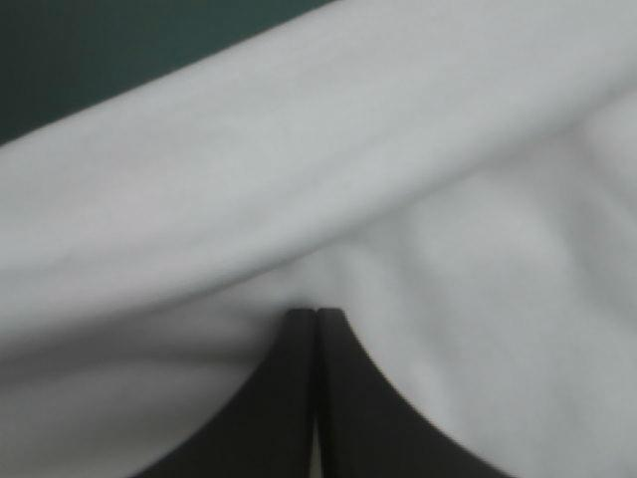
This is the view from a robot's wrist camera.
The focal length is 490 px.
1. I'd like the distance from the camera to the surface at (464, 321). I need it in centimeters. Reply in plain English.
In this image, the depth of the surface at (464, 321) is roughly 13.9 cm.
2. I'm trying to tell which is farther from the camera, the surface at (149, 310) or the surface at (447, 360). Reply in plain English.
Depth comparison of the surface at (149, 310) and the surface at (447, 360): the farther is the surface at (447, 360).
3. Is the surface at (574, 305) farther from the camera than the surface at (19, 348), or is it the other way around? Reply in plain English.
Ranking the surface at (574, 305) and the surface at (19, 348) by depth, the farther comes out as the surface at (574, 305).
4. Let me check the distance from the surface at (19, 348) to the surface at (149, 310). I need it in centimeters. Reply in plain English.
In the real scene, the surface at (19, 348) and the surface at (149, 310) are separated by 2.7 cm, point to point.
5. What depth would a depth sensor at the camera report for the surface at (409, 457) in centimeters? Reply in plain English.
The surface at (409, 457) is at a depth of 6.2 cm.
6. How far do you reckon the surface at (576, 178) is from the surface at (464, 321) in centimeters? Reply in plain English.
Between the surface at (576, 178) and the surface at (464, 321), the distance is 5.7 cm.
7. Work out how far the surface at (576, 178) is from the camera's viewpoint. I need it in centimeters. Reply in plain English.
Measured from the camera, the surface at (576, 178) is 15.1 cm away.
